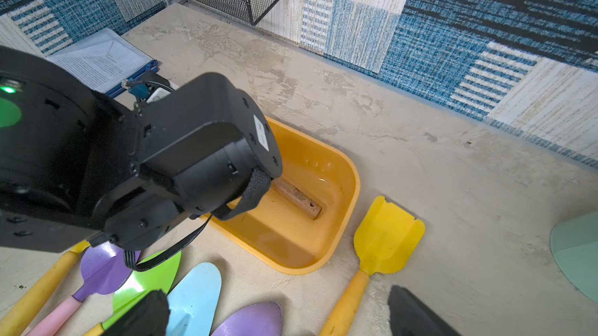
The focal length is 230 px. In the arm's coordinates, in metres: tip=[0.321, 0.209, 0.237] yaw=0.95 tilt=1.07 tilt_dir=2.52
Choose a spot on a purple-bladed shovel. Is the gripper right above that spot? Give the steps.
Purple-bladed shovel: pixel (104, 270)
Going straight down, the gripper lands at: (277, 329)
Gap right in the picture ≈ -0.234 m
Gap up in the picture ≈ 0.060 m
Picture right, in the arm's axes = (cos(yaw), sin(yaw)) = (cos(0.95), sin(0.95)) = (0.582, 0.813)
Picture up, in the arm's axes = (-sin(yaw), cos(yaw)) = (-0.813, 0.582)
Move = gap right × picture right + gap up × picture up = -0.234 × (0.582, 0.813) + 0.060 × (-0.813, 0.582) = (-0.185, -0.155) m
Goal = tip + move = (0.321, 0.209) + (-0.185, -0.155) = (0.136, 0.054) m
Distance to move = √((-0.185)² + (-0.155)²) = 0.241 m
Lined up (within 0.02 m)? 0.241 ≥ 0.02, so no
